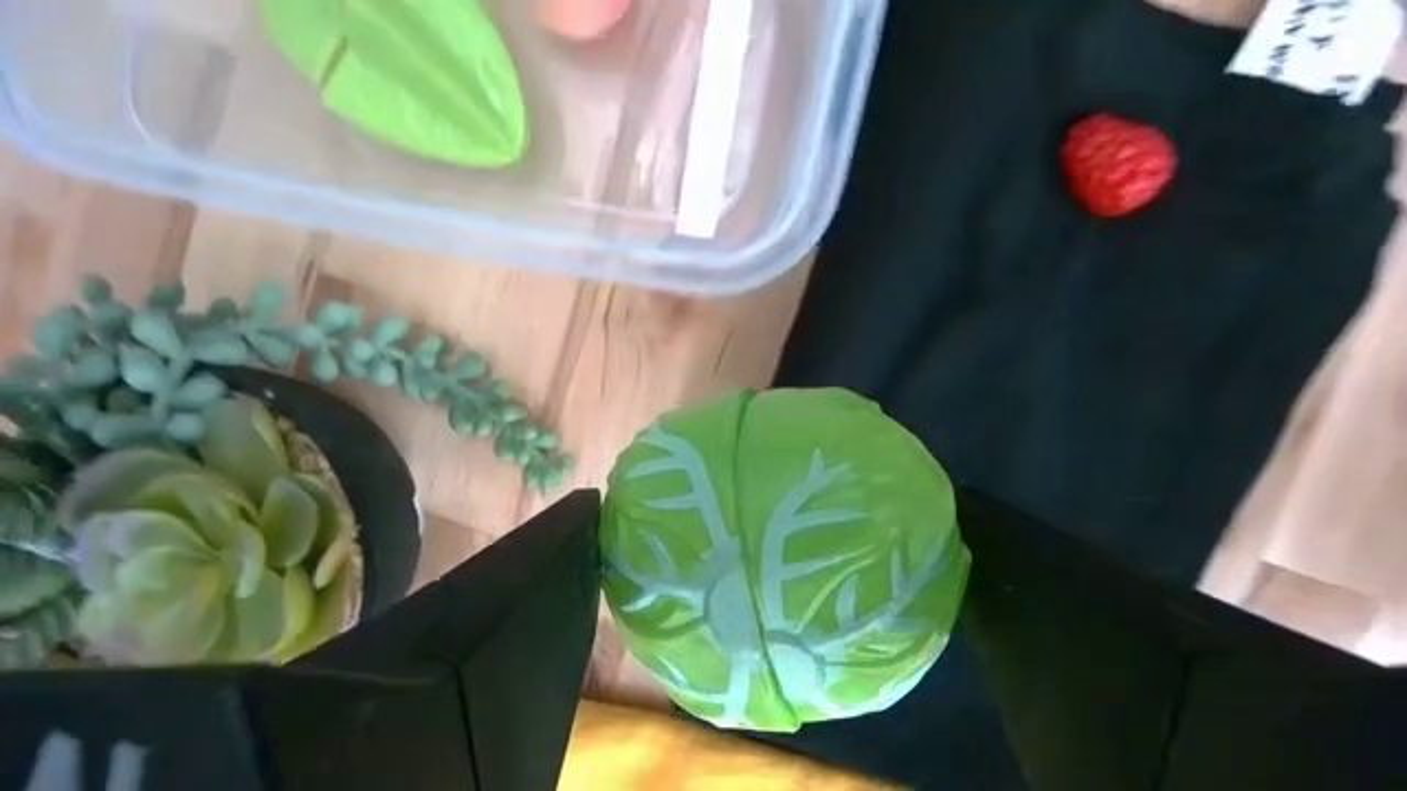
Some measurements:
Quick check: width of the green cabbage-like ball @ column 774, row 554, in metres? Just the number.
0.05
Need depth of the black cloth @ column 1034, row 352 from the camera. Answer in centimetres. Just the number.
20
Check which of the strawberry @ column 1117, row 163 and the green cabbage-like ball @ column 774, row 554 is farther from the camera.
strawberry
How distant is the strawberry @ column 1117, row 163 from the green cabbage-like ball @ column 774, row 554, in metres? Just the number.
0.16
